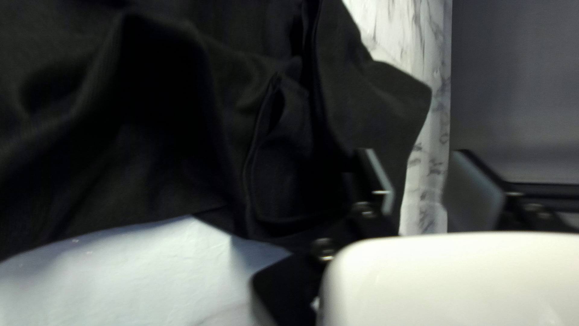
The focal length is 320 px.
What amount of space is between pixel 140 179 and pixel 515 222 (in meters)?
0.147

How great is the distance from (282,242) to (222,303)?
0.053 m

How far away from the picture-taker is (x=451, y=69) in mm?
644

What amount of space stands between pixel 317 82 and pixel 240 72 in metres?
0.051

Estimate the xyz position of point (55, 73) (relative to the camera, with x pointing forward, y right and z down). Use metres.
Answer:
(0.108, -0.076, -0.031)

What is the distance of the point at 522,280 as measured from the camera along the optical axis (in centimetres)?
6.8

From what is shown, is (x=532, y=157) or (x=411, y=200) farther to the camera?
(x=532, y=157)

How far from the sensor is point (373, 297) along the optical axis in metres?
0.067

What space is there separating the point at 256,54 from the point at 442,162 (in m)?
0.494

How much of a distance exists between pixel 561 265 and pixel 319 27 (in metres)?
0.185

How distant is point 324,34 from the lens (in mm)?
216

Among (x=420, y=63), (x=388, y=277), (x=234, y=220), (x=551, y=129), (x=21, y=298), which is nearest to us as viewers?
(x=388, y=277)

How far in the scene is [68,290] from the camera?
137 millimetres

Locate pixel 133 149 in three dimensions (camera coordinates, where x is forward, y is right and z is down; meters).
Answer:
(0.134, -0.062, -0.006)

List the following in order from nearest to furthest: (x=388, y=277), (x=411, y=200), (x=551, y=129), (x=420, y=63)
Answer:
(x=388, y=277) → (x=411, y=200) → (x=420, y=63) → (x=551, y=129)

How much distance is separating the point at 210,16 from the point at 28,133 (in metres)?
0.116

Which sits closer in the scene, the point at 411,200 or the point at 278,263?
the point at 278,263

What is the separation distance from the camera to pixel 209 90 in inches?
4.63

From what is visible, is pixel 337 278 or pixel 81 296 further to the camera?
pixel 81 296

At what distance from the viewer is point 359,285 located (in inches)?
2.73

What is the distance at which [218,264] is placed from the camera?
19.7cm

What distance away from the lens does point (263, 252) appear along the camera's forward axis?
22.8 centimetres

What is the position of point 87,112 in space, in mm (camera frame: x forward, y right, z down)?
(81, -49, -13)
